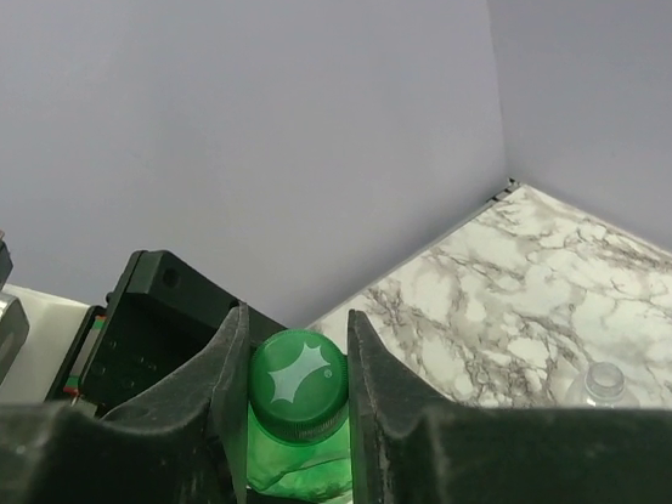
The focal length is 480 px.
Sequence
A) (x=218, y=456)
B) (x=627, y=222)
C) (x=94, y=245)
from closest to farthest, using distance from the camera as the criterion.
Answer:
(x=218, y=456), (x=94, y=245), (x=627, y=222)

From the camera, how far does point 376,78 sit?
0.69m

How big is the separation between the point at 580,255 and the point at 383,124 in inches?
14.52

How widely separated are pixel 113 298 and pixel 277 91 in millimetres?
504

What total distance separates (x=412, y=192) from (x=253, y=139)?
315mm

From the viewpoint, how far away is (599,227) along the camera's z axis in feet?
2.53

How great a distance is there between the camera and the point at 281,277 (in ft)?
2.57

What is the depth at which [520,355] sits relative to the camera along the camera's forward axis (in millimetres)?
663

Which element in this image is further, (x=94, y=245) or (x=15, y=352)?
(x=94, y=245)

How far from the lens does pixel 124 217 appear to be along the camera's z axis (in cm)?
61.0

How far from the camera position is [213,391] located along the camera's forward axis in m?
0.09

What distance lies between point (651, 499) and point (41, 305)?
194mm

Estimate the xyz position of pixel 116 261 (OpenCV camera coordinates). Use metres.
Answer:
(-0.296, 0.013, 0.632)

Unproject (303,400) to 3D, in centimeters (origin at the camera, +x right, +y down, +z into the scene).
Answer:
(-0.9, 4.0, 12.6)

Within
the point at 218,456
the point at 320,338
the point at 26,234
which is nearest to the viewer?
the point at 218,456

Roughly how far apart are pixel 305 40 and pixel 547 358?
1.745 feet

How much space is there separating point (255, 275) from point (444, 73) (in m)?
0.43

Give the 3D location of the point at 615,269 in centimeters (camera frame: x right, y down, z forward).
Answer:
(41.5, 2.5, 70.9)

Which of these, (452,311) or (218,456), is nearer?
(218,456)

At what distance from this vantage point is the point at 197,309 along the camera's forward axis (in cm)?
19.4

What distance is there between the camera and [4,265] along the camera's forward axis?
0.15 m

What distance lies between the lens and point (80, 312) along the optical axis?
0.18m

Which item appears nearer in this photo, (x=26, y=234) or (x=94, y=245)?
(x=26, y=234)
